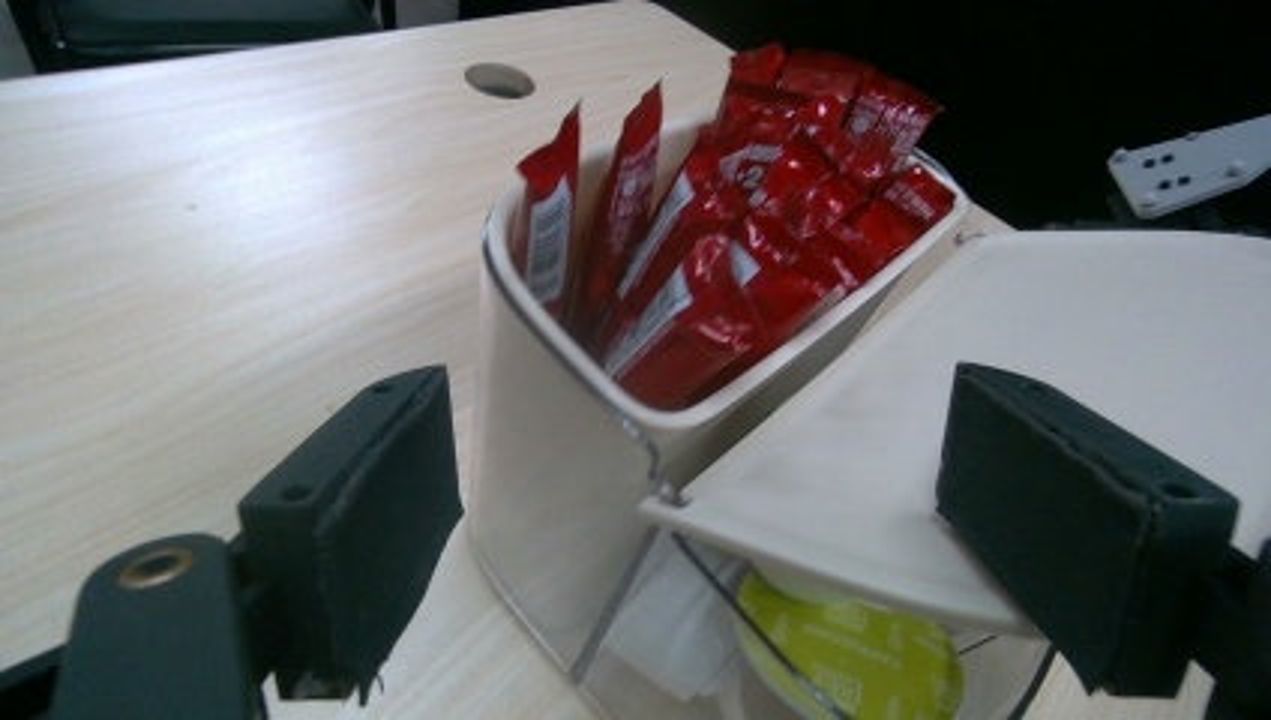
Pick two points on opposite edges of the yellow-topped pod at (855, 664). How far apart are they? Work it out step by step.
Physical size: about 5.2 cm
Edges: (738, 635), (962, 692)
Size in the image = sqrt((962 - 738)^2 + (692 - 635)^2) = 231 px
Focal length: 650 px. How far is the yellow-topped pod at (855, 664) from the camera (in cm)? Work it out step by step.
Distance = focal length * physical size / size in the image = 650 * 5.2 / 231 = 14.6 cm
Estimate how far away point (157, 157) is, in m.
0.325
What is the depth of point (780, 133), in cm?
19.0
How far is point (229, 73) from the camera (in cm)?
38.5
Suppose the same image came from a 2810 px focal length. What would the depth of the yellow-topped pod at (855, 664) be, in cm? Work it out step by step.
Distance = focal length * physical size / size in the image = 2810 * 5.2 / 231 = 63.3 cm
